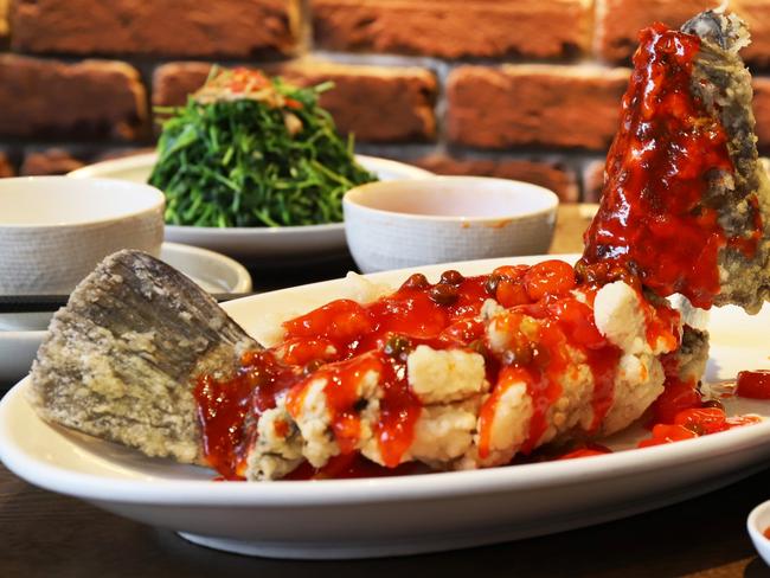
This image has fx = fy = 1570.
- Sanity check: how long is the condiment bowl with sauce residue near 447,222 really in m?
- 0.111 m
- Can you estimate how long the green leafy vegetable dish near 254,156 is in m?
- 0.136 m
- Estimate the real-world distance between the condiment bowl with sauce residue near 447,222 and the white serving plate near 257,238. Use m.
- 0.119 m
- Between the green leafy vegetable dish near 254,156 and the red brick near 347,101, which is nearer the lens?
- the green leafy vegetable dish
